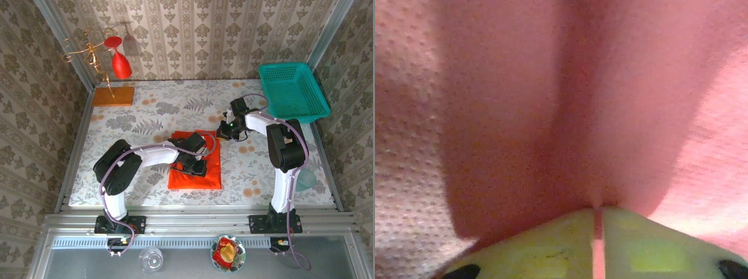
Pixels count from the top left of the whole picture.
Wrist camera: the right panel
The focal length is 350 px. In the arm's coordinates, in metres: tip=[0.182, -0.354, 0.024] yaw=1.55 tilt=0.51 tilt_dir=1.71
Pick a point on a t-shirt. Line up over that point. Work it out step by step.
T-shirt: pixel (572, 16)
Spot straight below the gripper: (598, 225)
Error right in the picture ≈ -0.003 m
Error up in the picture ≈ 0.055 m
Picture right, in the arm's axes = (cos(yaw), sin(yaw)) = (cos(1.55), sin(1.55)) = (0.021, 1.000)
Picture up, in the arm's axes = (-sin(yaw), cos(yaw)) = (-1.000, 0.021)
Move = error right · picture right + error up · picture up = -0.003 · (0.021, 1.000) + 0.055 · (-1.000, 0.021) = (-0.055, -0.002) m
Target = tip + move = (0.182, -0.354) + (-0.055, -0.002) = (0.127, -0.356) m
Distance to move = √((-0.055)² + (-0.002)²) = 0.055 m
Lined up already (within 0.02 m)? 0.055 ≥ 0.02, so no
